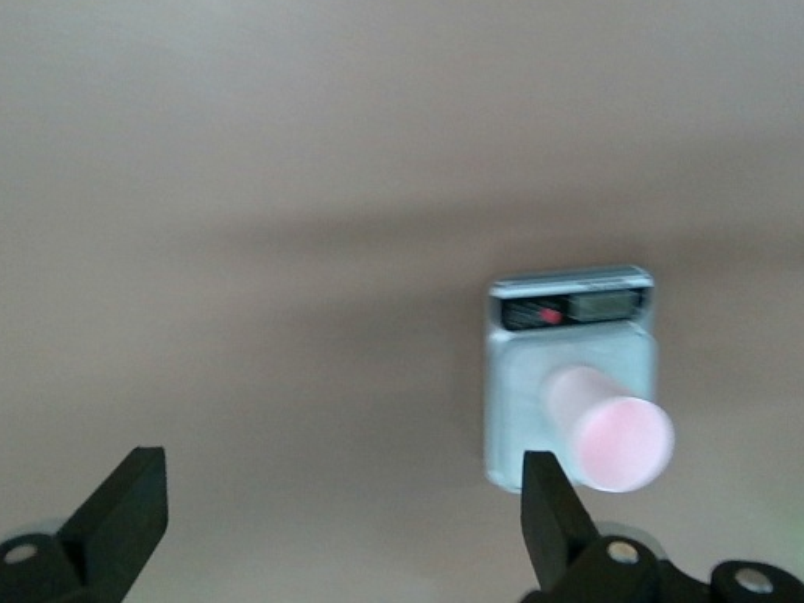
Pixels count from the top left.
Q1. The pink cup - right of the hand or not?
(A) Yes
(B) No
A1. (A)

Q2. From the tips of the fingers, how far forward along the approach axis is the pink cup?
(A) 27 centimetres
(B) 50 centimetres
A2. (A)

